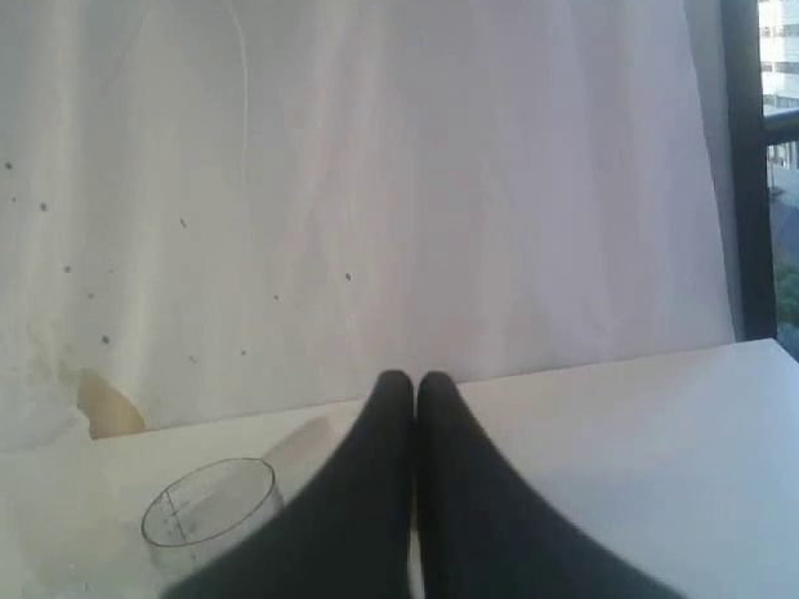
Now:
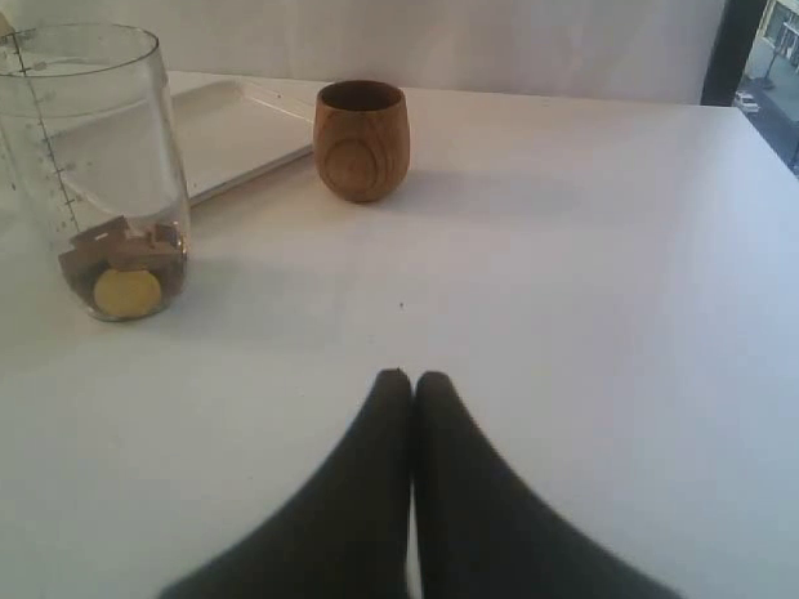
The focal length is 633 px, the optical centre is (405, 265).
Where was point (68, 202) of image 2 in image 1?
out of view
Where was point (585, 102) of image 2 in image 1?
[628, 365]
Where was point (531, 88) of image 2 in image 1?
[575, 361]
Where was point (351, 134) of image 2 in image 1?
hidden
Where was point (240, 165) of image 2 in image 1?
hidden
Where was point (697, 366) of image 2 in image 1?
out of view
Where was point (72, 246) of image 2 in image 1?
out of view
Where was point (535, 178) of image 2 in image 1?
[602, 465]
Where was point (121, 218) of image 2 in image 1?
out of view
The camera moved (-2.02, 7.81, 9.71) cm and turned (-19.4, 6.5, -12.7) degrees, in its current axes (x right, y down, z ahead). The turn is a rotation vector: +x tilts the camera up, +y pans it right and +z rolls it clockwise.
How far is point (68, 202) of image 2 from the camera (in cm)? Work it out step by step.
Match in image 1: out of view, so can't triangulate
Depth ≈ 32.1 cm
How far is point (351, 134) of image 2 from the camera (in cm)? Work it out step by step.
Match in image 1: hidden, so can't triangulate
Depth ≈ 46.4 cm
